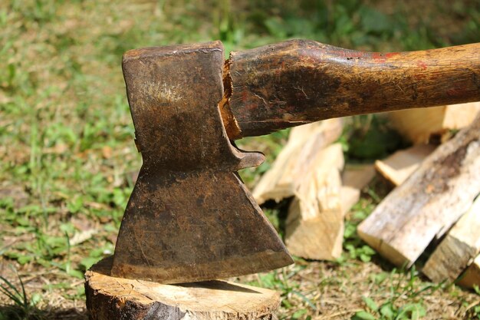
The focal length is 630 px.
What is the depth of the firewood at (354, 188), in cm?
405.1
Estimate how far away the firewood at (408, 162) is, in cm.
390.0
